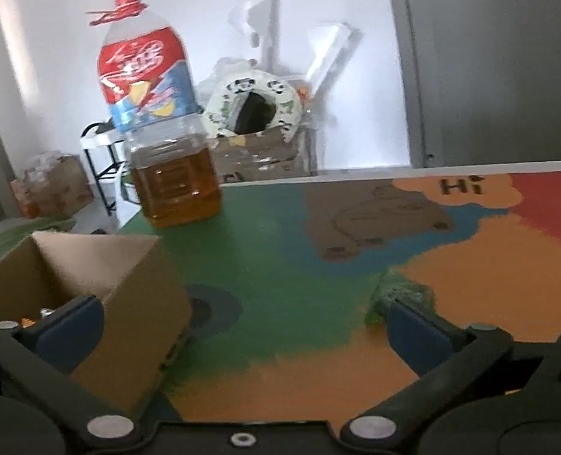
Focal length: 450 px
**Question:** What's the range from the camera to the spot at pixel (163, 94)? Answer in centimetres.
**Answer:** 47.6 cm

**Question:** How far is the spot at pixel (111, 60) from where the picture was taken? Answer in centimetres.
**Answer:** 45.4 cm

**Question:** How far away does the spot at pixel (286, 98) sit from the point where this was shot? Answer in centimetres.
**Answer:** 165.9 cm

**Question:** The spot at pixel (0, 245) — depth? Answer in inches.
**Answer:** 87.4 in

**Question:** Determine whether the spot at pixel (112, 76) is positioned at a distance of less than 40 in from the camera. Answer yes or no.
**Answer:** yes

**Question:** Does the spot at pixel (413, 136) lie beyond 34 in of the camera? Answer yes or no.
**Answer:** yes

